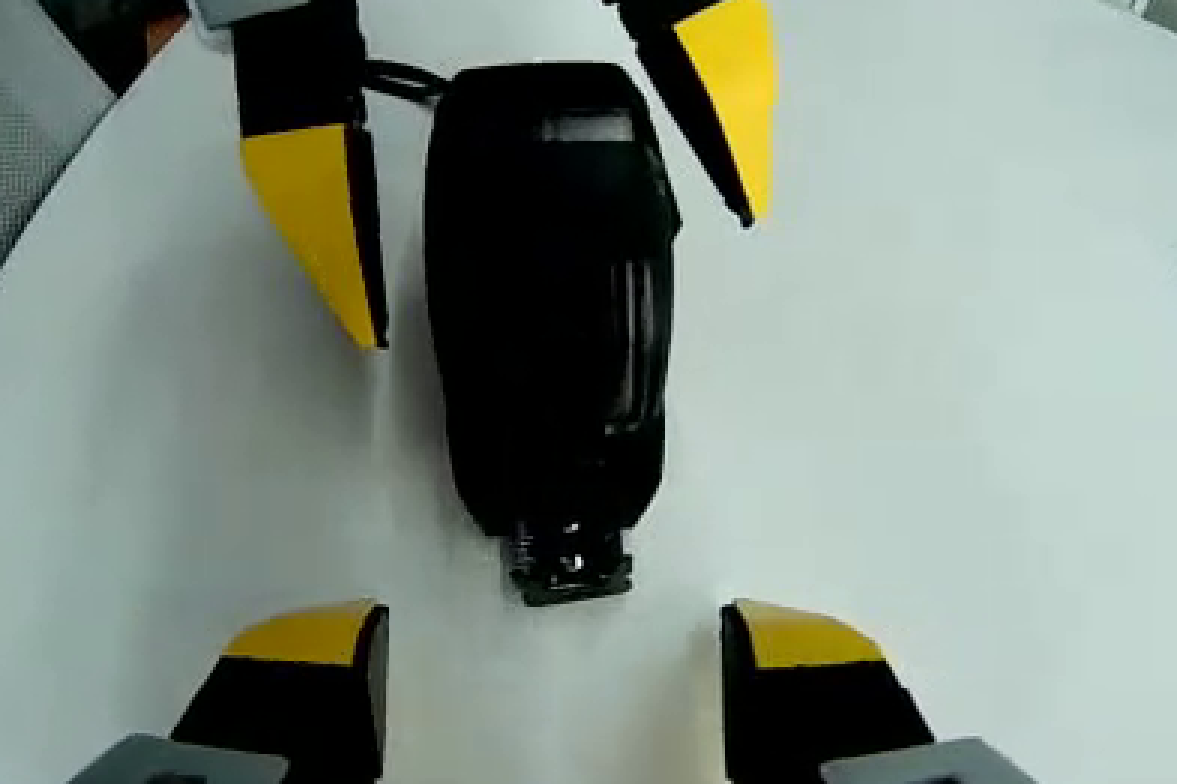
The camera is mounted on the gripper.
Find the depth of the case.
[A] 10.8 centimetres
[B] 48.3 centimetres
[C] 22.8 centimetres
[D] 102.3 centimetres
A
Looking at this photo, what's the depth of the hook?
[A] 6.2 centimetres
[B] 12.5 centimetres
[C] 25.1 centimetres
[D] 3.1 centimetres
B
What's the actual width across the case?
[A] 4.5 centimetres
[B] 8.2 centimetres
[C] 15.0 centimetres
A
